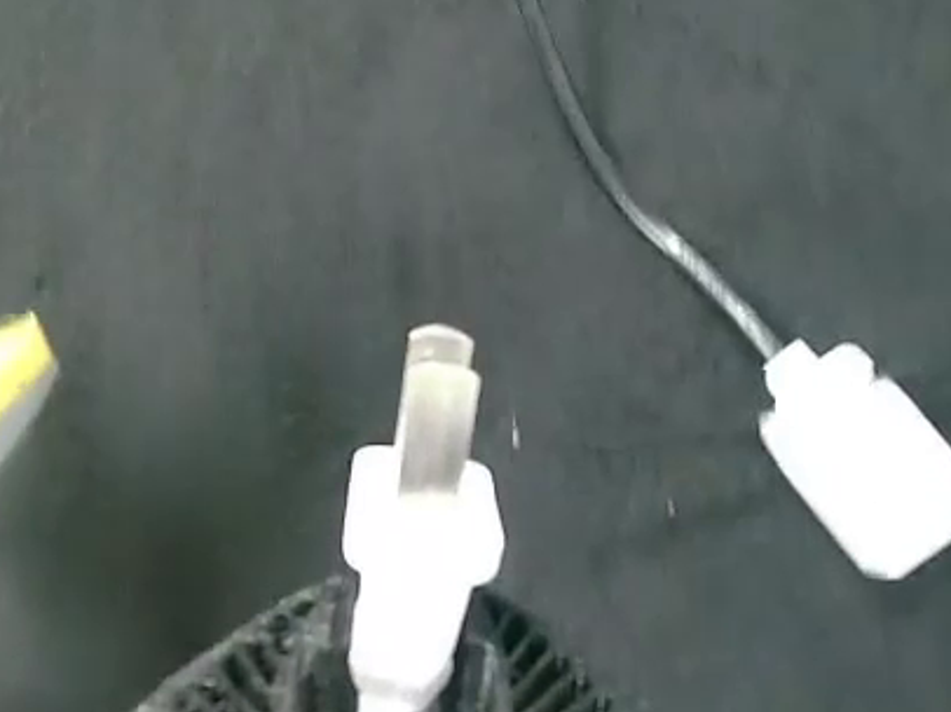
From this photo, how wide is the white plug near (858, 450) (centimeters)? 3.3
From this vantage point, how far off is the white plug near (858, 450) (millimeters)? 249
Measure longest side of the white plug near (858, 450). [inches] 2.3
